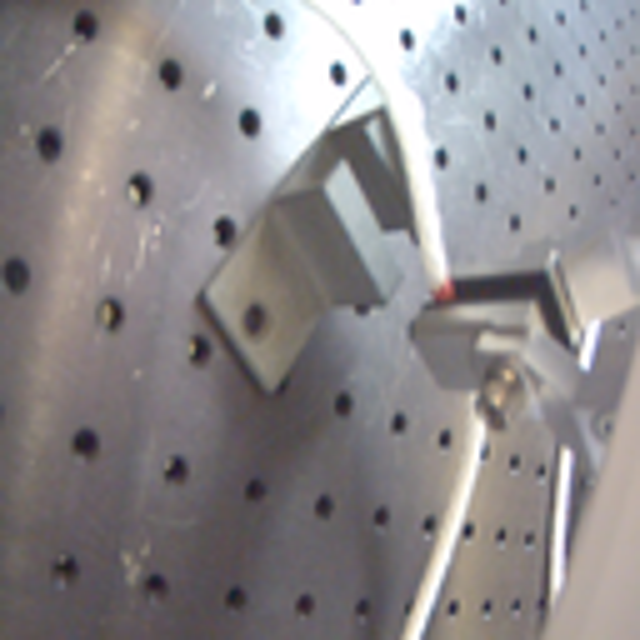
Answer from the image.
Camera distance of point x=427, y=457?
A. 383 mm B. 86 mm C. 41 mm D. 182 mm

D

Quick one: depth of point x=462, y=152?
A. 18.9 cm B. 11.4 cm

A

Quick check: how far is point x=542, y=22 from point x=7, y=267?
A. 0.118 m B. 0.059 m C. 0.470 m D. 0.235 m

D

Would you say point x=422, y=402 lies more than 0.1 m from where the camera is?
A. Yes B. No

A

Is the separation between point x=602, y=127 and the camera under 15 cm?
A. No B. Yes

A

